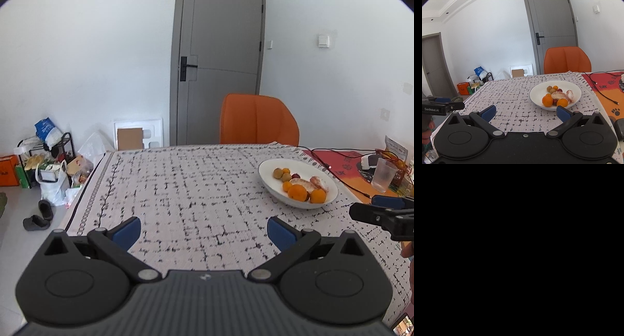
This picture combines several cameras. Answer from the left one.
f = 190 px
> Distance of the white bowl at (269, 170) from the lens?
46.9cm
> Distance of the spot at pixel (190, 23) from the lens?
133.5cm
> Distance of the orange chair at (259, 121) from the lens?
95.9cm
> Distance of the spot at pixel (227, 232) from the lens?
31.3cm
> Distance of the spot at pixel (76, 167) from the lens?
144.5cm
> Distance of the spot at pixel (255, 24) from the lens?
144.6cm
